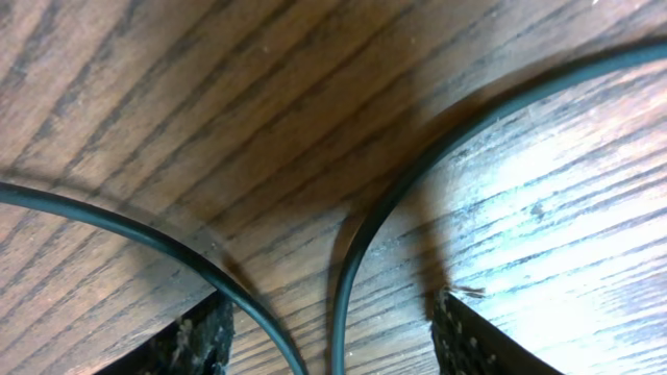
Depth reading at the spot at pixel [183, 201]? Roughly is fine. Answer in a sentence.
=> The scene depth at the spot at pixel [183, 201] is 8 cm.
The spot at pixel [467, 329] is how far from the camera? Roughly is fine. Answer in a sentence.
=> Relative to the camera, the spot at pixel [467, 329] sits at a depth of 7 cm.
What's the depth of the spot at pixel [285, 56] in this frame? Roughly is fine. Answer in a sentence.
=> Seen from the camera, the spot at pixel [285, 56] lies at a depth of 6 cm.
